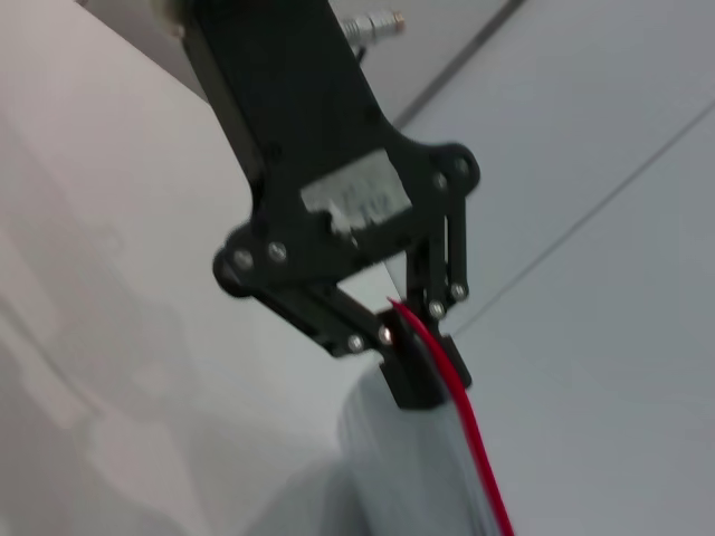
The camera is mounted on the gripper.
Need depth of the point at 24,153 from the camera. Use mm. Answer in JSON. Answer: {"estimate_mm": 299}
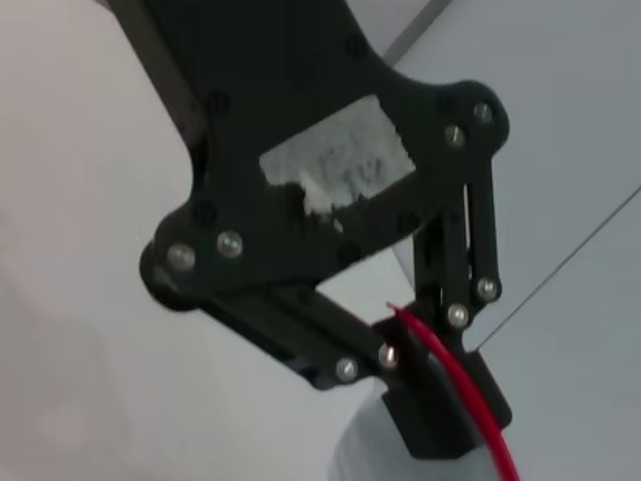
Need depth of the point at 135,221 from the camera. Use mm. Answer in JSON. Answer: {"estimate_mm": 365}
